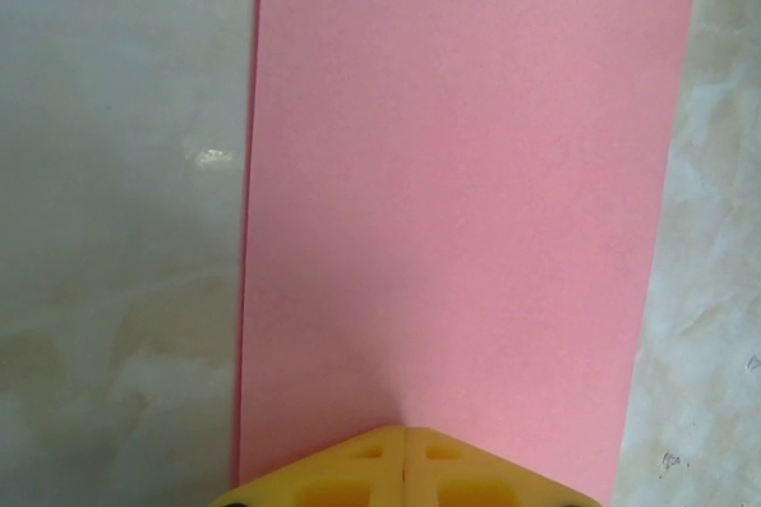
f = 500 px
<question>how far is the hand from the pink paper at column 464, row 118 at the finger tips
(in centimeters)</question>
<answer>The fingertips are 6.1 centimeters from the pink paper.</answer>
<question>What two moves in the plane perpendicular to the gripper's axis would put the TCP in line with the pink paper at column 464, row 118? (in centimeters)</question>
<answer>Go 1.0 centimeters right and 5.7 centimeters up.</answer>
